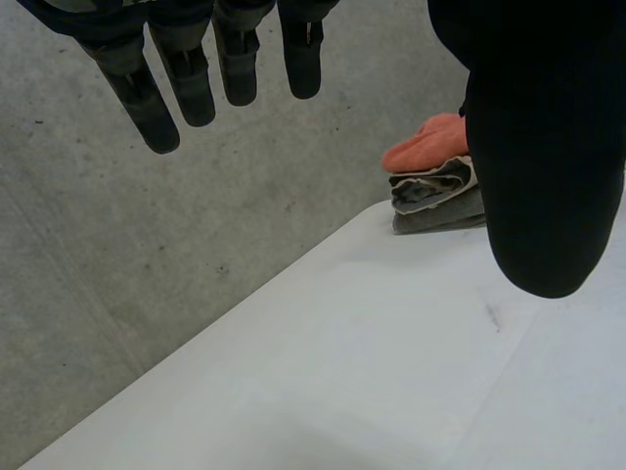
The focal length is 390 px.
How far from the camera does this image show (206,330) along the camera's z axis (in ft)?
2.270

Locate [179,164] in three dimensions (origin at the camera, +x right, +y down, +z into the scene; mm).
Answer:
(-247, -137, 704)

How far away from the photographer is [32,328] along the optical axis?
55.9 cm

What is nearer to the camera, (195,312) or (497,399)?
(497,399)

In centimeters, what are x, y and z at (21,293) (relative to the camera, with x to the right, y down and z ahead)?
(-42.7, 8.0, 55.4)

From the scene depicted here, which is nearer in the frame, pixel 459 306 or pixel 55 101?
pixel 459 306

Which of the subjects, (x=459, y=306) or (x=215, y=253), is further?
(x=215, y=253)

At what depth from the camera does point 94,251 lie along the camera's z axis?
614 mm

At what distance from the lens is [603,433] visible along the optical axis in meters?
0.222

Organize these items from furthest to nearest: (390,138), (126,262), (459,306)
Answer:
(390,138), (126,262), (459,306)

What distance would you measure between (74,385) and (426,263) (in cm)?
56.0

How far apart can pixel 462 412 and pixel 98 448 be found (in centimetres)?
44.6

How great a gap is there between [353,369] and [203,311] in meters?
0.412

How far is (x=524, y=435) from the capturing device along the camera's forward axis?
24.1 cm

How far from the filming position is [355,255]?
691mm

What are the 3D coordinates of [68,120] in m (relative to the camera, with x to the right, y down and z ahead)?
(-0.389, -0.186, 0.604)

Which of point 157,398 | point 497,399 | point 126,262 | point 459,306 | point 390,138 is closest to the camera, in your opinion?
point 497,399

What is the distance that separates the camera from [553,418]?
243mm

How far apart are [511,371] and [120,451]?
431mm

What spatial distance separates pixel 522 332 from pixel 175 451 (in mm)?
356

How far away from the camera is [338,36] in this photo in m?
0.965

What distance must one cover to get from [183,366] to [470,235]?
1.542 ft

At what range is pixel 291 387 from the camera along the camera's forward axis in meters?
0.403
